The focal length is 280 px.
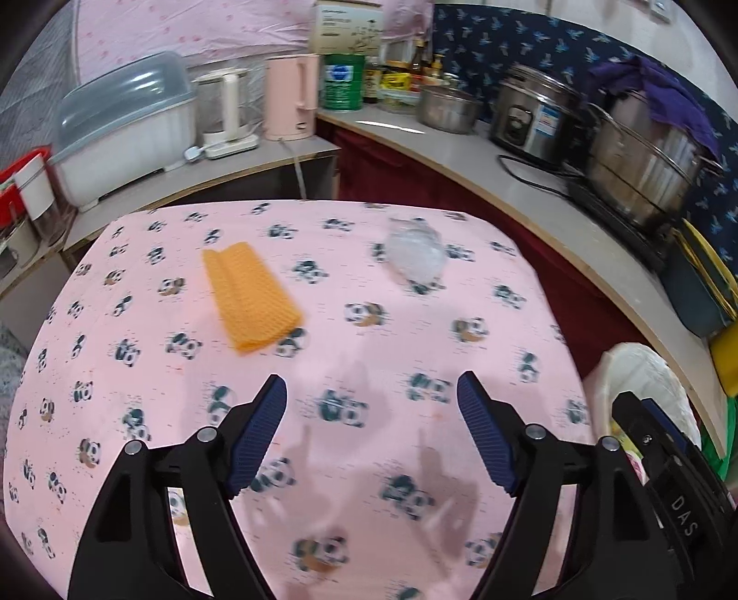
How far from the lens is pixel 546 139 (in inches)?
20.94

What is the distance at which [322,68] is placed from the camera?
0.610 metres

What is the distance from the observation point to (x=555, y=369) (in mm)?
230

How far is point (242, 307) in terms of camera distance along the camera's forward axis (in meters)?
0.234

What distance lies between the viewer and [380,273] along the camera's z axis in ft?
0.984

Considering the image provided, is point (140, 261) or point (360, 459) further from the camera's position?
point (140, 261)

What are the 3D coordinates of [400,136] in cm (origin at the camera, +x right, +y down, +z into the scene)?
(6.8, -36.7, 56.3)

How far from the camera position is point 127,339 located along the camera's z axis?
209 millimetres

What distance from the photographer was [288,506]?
14.7cm

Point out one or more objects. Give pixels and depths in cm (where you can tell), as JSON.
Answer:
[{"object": "rice cooker", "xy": [531, 116], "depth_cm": 50.8}, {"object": "crumpled clear plastic bag", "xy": [416, 255]}, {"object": "pink kettle", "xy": [293, 97], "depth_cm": 56.1}, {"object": "white lidded box", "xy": [125, 134]}, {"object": "green can", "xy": [342, 82], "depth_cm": 63.0}, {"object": "pink panda cloth", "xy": [139, 286], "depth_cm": 25.5}]

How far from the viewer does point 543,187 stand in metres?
0.468

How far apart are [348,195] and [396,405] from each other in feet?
2.417

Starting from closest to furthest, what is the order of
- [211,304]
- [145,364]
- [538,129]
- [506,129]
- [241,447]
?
[241,447] < [145,364] < [211,304] < [538,129] < [506,129]

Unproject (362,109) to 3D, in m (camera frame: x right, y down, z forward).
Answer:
(-0.023, -0.589, 0.737)

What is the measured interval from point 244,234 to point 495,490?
0.375m

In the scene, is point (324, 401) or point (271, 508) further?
point (324, 401)

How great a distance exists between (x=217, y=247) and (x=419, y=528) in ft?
1.152

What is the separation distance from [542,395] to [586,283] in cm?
24.3
